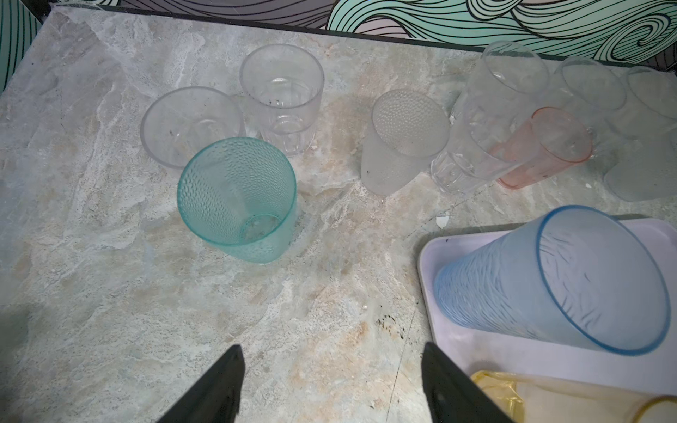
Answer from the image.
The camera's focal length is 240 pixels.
To get to the frosted tumbler near column 257, row 213, must the lilac tray near column 478, row 350 move right or left in the picture? Answer: Left
The lilac tray near column 478, row 350 stays where it is. Does the frosted tumbler near column 257, row 213 need to move up or down in the image to get there? Answer: Down
